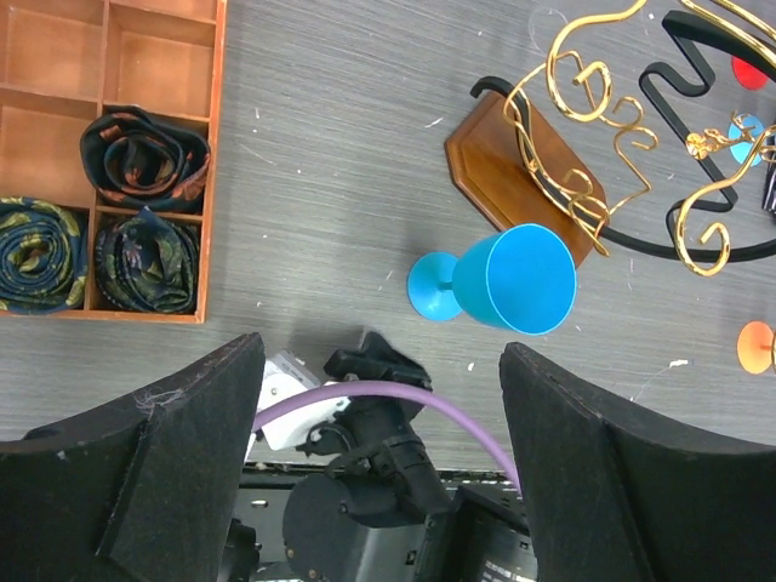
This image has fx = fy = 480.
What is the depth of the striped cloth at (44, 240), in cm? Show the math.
Physical size ≈ 8.4 cm
Opposite edges: (44, 201), (44, 313)
Apparent size = 313 - 201 = 112 px
Distance from the camera = focal length × physical size / apparent size = 480 × 8.4 / 112 = 36.0 cm
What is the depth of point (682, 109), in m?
0.63
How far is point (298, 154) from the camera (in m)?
0.47
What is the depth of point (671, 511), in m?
0.06
